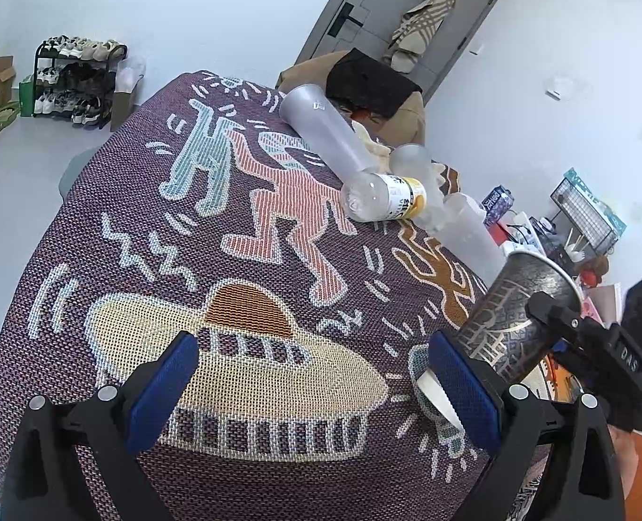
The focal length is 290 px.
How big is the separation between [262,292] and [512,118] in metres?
1.471

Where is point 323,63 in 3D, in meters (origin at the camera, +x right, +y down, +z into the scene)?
(0.016, -0.732, 0.900)

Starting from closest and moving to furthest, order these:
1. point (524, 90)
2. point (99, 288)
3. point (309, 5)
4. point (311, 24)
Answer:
point (99, 288) → point (524, 90) → point (309, 5) → point (311, 24)

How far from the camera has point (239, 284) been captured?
0.742 feet

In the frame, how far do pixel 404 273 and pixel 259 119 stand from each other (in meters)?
0.336

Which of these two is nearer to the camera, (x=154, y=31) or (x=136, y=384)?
(x=136, y=384)

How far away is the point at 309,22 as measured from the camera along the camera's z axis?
1214mm

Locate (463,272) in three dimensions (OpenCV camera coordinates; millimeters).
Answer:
(232, 21, 432)

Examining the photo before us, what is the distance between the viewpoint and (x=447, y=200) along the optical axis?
416mm

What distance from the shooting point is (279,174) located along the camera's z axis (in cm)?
35.5

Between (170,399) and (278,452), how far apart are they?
0.357 feet

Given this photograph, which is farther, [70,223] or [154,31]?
[154,31]

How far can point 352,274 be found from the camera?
0.298 m

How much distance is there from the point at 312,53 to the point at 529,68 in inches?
47.76

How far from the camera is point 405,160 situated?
18.81 inches

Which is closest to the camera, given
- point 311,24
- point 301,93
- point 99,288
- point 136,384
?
point 136,384

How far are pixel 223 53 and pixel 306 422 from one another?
5.845ft

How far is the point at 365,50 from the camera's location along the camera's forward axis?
1379 millimetres

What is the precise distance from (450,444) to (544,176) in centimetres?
118.3

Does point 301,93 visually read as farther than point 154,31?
No

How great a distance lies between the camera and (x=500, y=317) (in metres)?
0.179

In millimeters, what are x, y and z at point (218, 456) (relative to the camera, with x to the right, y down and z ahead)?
(-61, 119, 138)

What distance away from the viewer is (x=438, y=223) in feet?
1.384
